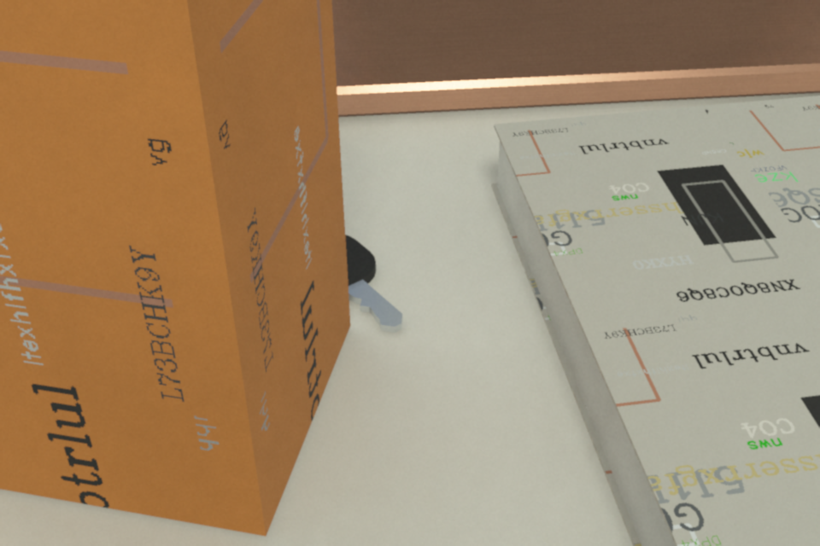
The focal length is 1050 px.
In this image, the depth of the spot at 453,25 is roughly 0.404 m.
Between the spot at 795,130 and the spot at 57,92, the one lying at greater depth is the spot at 795,130.
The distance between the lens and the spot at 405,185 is 0.338 m.
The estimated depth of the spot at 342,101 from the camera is 0.367 m.
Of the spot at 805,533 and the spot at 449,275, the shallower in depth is the spot at 805,533.
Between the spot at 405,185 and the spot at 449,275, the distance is 0.049 m.
